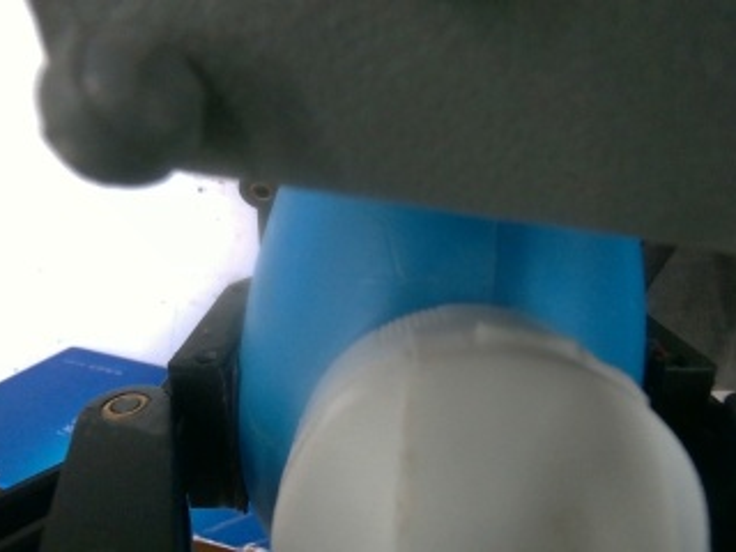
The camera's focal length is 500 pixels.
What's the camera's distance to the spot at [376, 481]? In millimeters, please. about 56 mm
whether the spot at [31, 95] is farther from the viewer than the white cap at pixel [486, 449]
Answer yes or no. yes
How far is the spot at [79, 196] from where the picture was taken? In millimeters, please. about 377 mm
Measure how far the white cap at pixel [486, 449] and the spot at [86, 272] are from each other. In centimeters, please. about 41.1 cm
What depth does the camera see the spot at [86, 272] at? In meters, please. about 0.391 m
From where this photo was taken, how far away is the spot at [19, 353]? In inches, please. about 16.2 in
